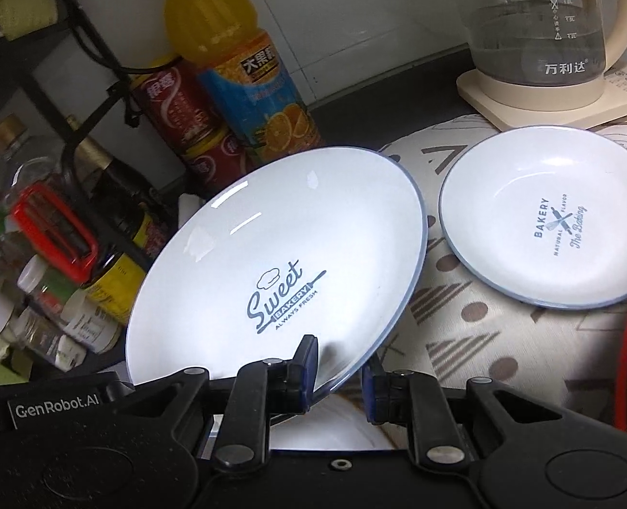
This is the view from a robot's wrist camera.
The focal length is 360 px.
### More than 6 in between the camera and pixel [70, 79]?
yep

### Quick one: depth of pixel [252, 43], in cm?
28.4

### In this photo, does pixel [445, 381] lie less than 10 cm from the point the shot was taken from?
nope

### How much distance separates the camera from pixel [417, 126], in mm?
365

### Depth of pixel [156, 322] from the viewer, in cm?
20.7

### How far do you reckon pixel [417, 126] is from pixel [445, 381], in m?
0.278

